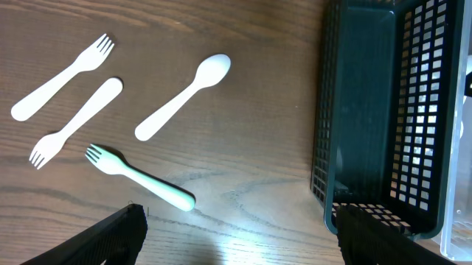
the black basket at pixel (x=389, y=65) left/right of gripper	Right.
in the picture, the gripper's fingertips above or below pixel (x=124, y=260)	Above.
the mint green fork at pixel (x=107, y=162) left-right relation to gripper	Left.
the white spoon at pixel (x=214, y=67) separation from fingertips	250 millimeters.
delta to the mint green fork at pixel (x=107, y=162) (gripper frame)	Left: 169 millimeters / down: 98 millimeters / forward: 189 millimeters.
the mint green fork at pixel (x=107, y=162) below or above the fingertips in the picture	Above.
